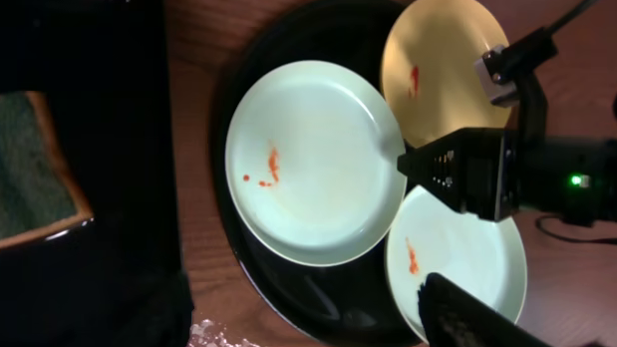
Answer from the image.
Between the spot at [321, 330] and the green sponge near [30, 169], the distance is 0.25 meters.
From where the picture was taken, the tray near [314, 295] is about 0.30 meters away.
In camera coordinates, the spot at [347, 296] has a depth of 0.31 meters.
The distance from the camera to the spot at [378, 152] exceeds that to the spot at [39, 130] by 0.12 meters.
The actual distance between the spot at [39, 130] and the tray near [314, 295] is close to 0.25 meters.
